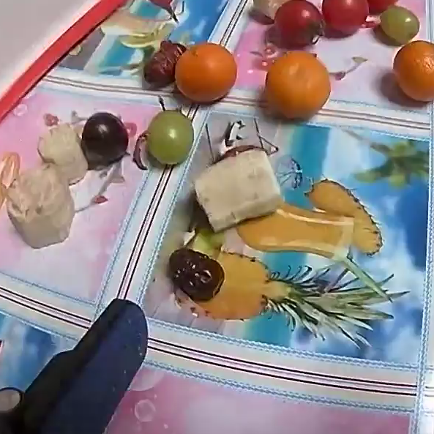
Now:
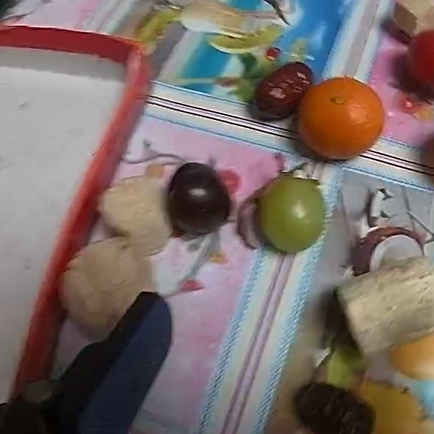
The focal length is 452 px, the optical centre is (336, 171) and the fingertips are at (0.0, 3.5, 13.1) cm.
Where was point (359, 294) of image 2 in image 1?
[201, 178]
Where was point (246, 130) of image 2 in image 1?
[144, 95]
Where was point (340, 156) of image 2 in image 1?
[206, 99]
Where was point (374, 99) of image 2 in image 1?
[224, 56]
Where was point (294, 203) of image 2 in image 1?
[169, 128]
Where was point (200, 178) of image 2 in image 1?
[103, 118]
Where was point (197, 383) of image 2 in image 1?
[99, 267]
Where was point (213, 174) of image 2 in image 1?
[113, 117]
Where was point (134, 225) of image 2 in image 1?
[57, 156]
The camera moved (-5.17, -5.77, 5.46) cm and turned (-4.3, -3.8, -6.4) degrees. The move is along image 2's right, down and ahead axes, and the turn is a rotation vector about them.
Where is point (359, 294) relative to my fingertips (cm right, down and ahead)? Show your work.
Same point in image 1: (201, 178)
Lens distortion: small
With the camera's turn undone = (201, 178) rotated by (4.3, 3.8, 6.4) degrees = (235, 131)
Disparity in y = 131 - 294 = -163 px
Pixels from centre = 131 - 171 = -40 px
Depth = (focal length * move down - pixels from centre * move ahead) / disparity = (452 * (-5.77) - (-40) * 5.46) / (-163) = (-2608.04 - (-218.4)) / (-163) = -2389.64 / (-163) = 14.7 cm
Right of the camera = (x - centre x) * depth / focal length = (359 - 336) * 14.7 / 452 = 0.7 cm
Down from the camera = (y - centre y) * depth / focal length = (294 - 171) * 14.7 / 452 = 4.0 cm
Offset = (right, down, depth) - fingertips = (0.7, 4.0, 14.7) - (0.0, 3.5, 13.1) = (0.7, 0.5, 1.6) cm
Would the fingertips close on that exact spot? maybe
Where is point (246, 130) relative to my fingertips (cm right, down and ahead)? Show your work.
Same point in image 1: (144, 95)
Lens distortion: too large to triangulate
Depth ~ 19.8 cm
Right of the camera = (x - centre x) * depth / focal length = (246 - 336) * 19.8 / 452 = -3.9 cm
Down from the camera = (y - centre y) * depth / focal length = (130 - 171) * 19.8 / 452 = -1.8 cm
Offset = (right, down, depth) - fingertips = (-3.9, -1.8, 19.8) - (0.0, 3.5, 13.1) = (-3.9, -5.3, 6.7) cm
Would the fingertips close on that exact spot? no
